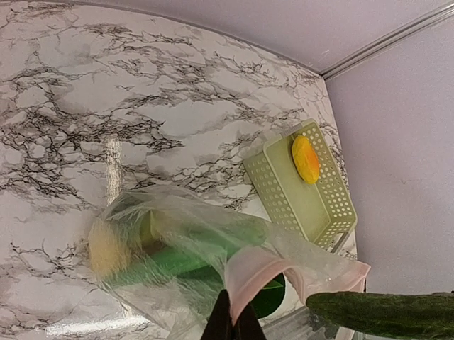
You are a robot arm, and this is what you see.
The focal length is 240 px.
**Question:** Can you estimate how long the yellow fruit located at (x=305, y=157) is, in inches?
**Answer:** 4.7 in.

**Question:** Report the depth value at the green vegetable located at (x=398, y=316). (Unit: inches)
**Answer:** 3.2 in.

